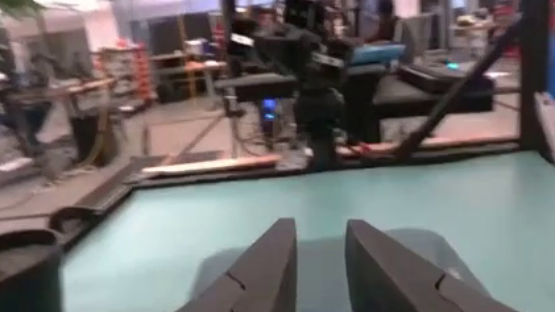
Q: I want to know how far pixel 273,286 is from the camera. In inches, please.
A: ~2.7in
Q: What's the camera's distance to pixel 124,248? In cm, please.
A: ~63.5cm
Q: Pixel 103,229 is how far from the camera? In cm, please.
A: ~72.0cm
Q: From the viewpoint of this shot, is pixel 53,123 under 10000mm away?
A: yes
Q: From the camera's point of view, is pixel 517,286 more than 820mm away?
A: no
